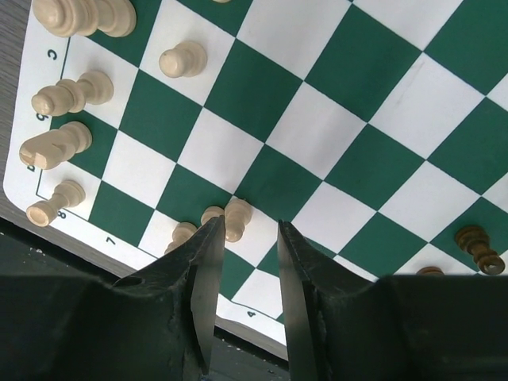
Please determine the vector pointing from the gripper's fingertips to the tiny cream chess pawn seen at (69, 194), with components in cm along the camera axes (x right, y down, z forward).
-11.0, -1.5, 3.8

